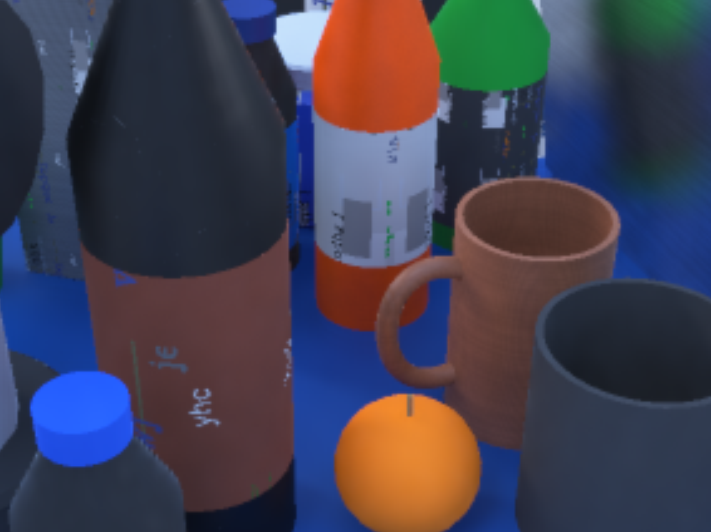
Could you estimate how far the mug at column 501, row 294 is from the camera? About 528 mm from the camera.
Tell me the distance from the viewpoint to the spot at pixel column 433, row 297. Somewhere near 672 mm.
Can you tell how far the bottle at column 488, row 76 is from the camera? I'd estimate 647 mm.
